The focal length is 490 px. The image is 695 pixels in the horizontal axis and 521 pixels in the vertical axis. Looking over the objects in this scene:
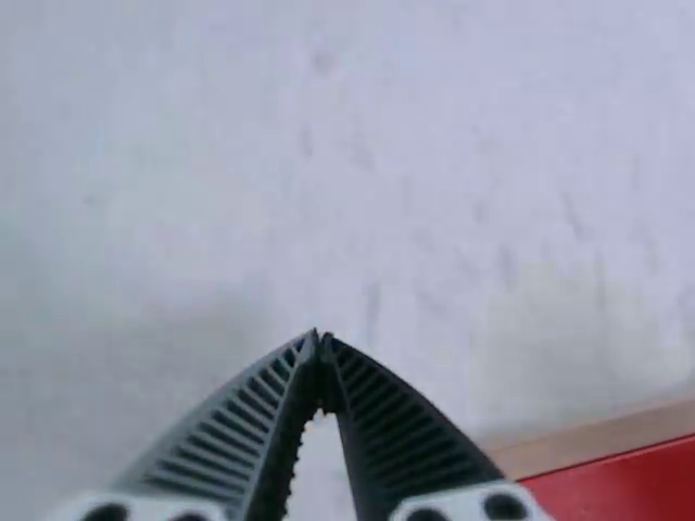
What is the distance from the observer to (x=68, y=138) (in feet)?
0.494

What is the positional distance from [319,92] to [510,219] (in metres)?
0.076

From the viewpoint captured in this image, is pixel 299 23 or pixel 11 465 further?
pixel 299 23

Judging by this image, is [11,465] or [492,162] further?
[492,162]

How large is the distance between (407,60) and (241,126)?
61 millimetres

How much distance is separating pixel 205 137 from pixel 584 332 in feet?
0.447

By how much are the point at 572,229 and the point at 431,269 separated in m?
0.051

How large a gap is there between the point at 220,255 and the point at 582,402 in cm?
12.1

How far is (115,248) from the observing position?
0.146 metres

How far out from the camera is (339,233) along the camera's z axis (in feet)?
0.508

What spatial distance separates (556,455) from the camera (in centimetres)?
14.2

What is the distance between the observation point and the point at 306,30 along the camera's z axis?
0.166 metres

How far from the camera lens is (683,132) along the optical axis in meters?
0.176

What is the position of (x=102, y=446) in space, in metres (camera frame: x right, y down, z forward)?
(-0.068, 0.051, 0.137)

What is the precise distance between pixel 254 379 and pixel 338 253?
0.060m

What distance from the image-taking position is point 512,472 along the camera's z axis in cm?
13.9

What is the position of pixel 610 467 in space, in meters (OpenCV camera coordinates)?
(0.077, 0.060, 0.143)

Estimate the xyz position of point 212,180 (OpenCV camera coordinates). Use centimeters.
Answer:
(-4.2, -2.5, 15.3)

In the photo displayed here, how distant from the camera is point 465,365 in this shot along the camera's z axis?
0.499 feet

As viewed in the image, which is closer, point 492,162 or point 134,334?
point 134,334

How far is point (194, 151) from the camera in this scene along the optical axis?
0.506 ft
